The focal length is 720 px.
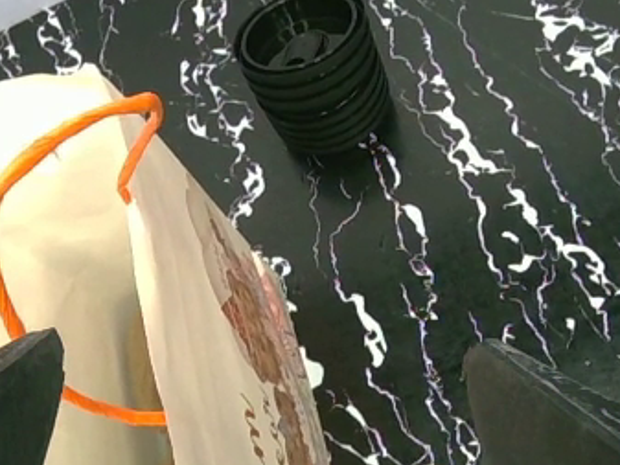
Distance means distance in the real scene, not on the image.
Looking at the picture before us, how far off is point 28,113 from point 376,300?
0.28m

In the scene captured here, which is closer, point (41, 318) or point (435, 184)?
point (41, 318)

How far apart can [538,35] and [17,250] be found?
0.39 m

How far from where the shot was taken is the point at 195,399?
237 mm

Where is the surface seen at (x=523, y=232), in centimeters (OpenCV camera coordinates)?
(14.0, 0.0, 48.0)

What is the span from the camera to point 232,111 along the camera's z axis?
573mm

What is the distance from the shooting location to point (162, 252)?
9.93 inches

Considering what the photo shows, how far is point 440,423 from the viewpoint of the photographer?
1.473 ft

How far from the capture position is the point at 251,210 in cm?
53.7

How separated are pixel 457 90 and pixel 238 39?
0.16 meters

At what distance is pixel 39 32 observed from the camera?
0.66m

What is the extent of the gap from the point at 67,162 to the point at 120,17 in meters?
0.36

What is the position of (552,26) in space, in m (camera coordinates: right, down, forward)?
(0.174, -0.148, 0.529)

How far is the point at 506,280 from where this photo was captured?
471mm

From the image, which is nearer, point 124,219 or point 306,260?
point 124,219

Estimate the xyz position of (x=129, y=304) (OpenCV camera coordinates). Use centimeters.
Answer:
(-12.2, 4.9, 47.8)

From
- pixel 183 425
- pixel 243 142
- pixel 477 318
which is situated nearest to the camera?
pixel 183 425

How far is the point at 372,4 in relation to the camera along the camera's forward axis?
576 mm

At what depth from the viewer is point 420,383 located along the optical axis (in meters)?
0.46

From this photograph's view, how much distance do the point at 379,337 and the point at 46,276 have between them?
0.22 meters

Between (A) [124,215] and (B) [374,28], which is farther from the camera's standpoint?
(B) [374,28]

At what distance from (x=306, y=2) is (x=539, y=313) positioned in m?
0.26

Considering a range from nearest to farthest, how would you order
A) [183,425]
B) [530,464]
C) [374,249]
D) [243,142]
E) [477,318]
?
[530,464], [183,425], [477,318], [374,249], [243,142]
